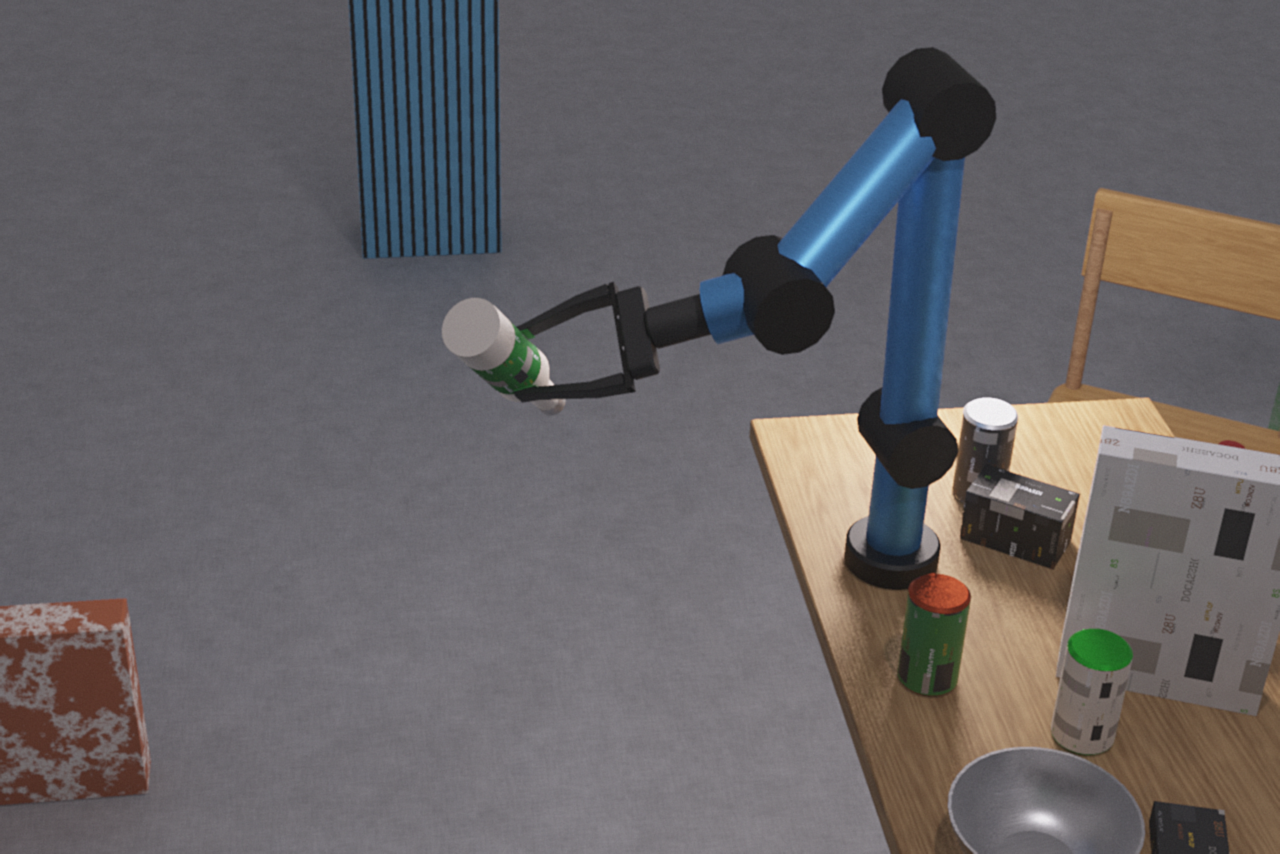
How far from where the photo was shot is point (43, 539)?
150.29 inches

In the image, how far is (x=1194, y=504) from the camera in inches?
76.94

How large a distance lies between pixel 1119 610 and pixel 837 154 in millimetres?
3457

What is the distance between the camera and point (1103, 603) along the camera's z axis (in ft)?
6.720

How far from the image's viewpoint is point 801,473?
2.425 metres

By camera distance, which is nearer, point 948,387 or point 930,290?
point 930,290

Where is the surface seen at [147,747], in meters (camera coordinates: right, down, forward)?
(-0.830, 0.540, 3.271)

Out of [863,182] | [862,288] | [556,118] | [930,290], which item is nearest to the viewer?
[863,182]

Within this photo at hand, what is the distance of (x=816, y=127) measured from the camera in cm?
551.5

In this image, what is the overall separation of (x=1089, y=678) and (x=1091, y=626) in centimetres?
12.2

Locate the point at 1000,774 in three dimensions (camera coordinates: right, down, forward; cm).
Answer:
(35.8, 34.5, 192.8)

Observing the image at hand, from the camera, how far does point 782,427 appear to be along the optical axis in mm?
2510

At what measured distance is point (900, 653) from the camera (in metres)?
2.087

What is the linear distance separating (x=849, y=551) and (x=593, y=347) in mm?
2285

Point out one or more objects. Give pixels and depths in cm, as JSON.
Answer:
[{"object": "box", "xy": [1182, 566], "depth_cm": 199.7}]

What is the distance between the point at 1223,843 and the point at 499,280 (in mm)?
3090

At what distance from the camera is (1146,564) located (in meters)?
2.008

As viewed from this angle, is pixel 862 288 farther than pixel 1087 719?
Yes
